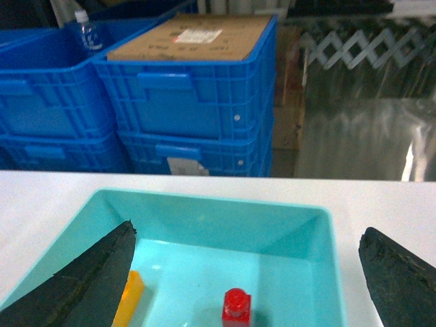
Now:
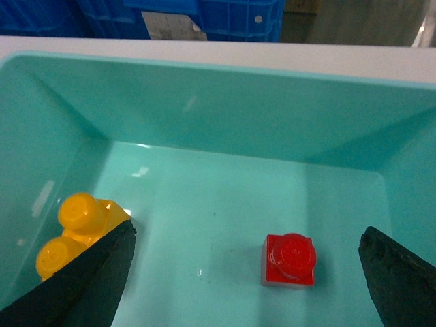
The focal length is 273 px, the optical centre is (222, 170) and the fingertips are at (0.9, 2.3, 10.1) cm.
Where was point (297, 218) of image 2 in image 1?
[251, 288]
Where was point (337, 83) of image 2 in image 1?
[260, 206]
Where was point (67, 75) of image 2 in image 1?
[123, 200]
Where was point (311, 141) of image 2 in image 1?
[257, 239]
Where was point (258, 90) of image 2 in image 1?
[222, 209]
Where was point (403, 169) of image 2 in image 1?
[317, 256]
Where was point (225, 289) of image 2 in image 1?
out of view
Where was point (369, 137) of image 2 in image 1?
[290, 236]
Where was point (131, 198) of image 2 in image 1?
[148, 274]
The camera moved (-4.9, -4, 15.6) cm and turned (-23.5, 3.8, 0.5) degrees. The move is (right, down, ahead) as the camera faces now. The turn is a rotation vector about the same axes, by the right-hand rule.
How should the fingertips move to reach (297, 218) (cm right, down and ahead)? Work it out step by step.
Same point in image 1: (251, 288)
Lens distortion: small
Corrected for the turn = (251, 288) rotated by (23.5, -3.8, -0.5) degrees = (231, 169)
Disparity in x = 231 − 297 = -66 px
Pixels from centre = 231 − 222 = 9 px
Depth = (focal length × move right − pixels from centre × move ahead) ÷ disparity = (273 × (-4.9) − 9 × 15.6) ÷ (-66) = (-1337.7 − 140.4) ÷ (-66) = -1478.1 ÷ (-66) = 22.4 cm
Right of the camera = (x − centre x) × depth ÷ focal length = (297 − 222) × 22.4 ÷ 273 = 6.2 cm
Down from the camera = (y − centre y) × depth ÷ focal length = (218 − 170) × 22.4 ÷ 273 = 3.9 cm
From the fingertips = (right, down, depth) − fingertips = (6.2, 3.9, 22.4) − (0.9, 2.3, 10.1) = (5.3, 1.6, 12.3) cm
Between the fingers? no
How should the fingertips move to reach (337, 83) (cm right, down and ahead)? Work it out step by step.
Same point in image 1: (260, 206)
Lens distortion: small
Corrected for the turn = (260, 206) rotated by (23.5, -3.8, -0.5) degrees = (242, 92)
Disparity in x = 242 − 337 = -95 px
Pixels from centre = 242 − 222 = 20 px
Depth = (focal length × move right − pixels from centre × move ahead) ÷ disparity = (273 × (-4.9) − 20 × 15.6) ÷ (-95) = (-1337.7 − 312) ÷ (-95) = -1649.7 ÷ (-95) = 17.4 cm
Right of the camera = (x − centre x) × depth ÷ focal length = (337 − 222) × 17.4 ÷ 273 = 7.3 cm
Down from the camera = (y − centre y) × depth ÷ focal length = (83 − 170) × 17.4 ÷ 273 = -5.5 cm
From the fingertips = (right, down, depth) − fingertips = (7.3, -5.5, 17.4) − (0.9, 2.3, 10.1) = (6.4, -7.8, 7.3) cm
Between the fingers? no
